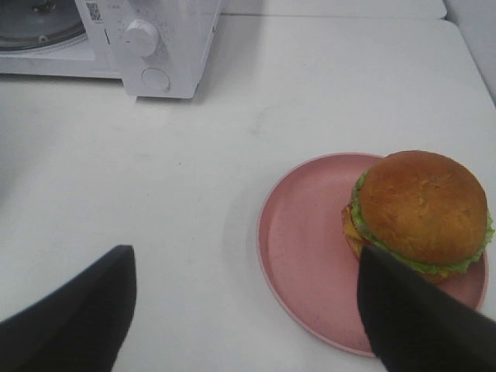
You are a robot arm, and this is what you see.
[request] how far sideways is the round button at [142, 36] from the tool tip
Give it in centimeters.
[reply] left 11.1
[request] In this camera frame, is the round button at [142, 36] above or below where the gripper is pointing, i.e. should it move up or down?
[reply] up
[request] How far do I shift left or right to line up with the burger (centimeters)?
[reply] right 12.8
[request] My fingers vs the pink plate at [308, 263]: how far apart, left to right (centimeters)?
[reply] right 6.2
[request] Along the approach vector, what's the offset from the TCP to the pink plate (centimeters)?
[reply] 21.3
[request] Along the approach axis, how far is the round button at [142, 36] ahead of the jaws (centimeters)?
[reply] 36.1
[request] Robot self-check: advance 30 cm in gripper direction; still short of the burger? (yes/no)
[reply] no
